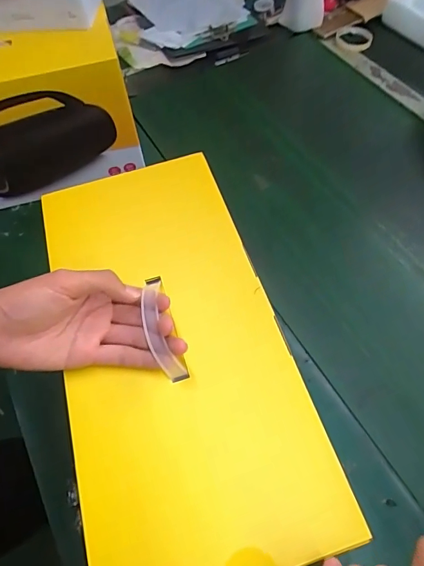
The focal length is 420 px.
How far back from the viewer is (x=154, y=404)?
35.8cm

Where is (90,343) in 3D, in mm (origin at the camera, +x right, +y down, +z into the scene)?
(-104, 52, 357)

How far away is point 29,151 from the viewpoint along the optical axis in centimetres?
71.2

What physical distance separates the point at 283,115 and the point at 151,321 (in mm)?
907

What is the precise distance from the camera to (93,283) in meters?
0.339

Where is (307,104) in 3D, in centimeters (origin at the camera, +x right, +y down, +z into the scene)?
(24.6, -46.3, 107.6)

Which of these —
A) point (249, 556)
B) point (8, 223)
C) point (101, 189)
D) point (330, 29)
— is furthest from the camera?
point (330, 29)

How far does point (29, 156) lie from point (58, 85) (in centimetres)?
14.8

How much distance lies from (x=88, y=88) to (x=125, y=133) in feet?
0.324

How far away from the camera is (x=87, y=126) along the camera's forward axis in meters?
0.700

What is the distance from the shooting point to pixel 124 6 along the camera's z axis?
3.889 ft

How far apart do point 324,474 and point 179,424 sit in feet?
0.399

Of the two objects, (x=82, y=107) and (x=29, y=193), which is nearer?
(x=82, y=107)

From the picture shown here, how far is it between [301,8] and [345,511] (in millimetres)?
1116

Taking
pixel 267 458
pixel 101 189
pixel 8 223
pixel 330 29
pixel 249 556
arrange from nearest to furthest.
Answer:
pixel 249 556
pixel 267 458
pixel 101 189
pixel 8 223
pixel 330 29

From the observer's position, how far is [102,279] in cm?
34.2

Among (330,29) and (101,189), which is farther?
(330,29)

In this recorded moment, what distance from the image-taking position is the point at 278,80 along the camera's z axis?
1067 mm

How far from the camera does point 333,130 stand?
3.470ft

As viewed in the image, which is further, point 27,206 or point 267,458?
point 27,206

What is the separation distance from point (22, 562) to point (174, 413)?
47.3 cm

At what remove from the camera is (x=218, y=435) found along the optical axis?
1.139 feet

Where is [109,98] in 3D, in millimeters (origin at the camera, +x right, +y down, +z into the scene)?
(-165, -297, 669)
